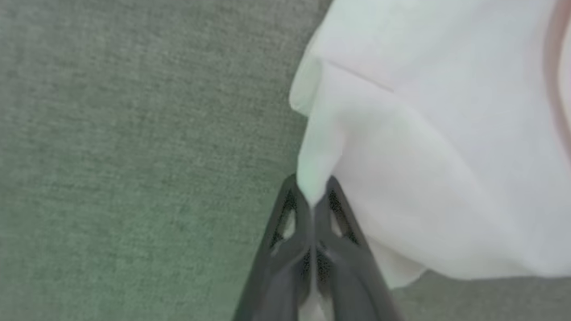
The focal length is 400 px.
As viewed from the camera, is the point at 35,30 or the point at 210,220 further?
the point at 210,220

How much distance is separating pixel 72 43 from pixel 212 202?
0.05 metres

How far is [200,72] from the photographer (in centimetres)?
10.3

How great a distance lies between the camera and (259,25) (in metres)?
0.10

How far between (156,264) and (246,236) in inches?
1.02

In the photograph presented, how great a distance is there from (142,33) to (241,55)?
0.03 m

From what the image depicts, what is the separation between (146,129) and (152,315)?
0.186 feet

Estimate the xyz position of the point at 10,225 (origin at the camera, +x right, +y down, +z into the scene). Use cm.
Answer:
(-7.1, 1.7, 10.8)

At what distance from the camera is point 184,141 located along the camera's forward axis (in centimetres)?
10.7

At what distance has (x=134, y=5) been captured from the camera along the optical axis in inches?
3.80

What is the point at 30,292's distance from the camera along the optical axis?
11.5 centimetres

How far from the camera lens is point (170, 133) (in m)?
0.11

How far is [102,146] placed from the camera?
105 millimetres

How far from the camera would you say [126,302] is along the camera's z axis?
0.12 meters

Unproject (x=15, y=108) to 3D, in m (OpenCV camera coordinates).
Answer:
(-0.066, -0.013, 0.100)

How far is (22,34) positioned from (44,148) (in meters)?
0.03

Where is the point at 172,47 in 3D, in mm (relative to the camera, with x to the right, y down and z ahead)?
(-28, -29, 100)

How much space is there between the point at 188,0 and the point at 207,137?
0.116 ft

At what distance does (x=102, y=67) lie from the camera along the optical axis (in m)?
0.10
